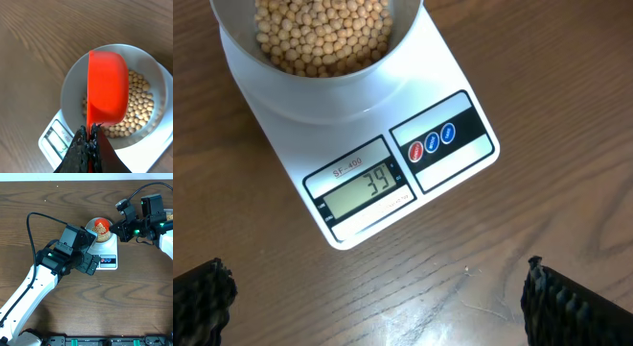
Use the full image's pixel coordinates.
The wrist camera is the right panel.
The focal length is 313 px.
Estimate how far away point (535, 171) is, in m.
0.261
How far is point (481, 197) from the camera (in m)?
0.255
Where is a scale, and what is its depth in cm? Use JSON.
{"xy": [449, 72], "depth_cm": 23.8}
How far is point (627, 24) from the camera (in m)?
0.279
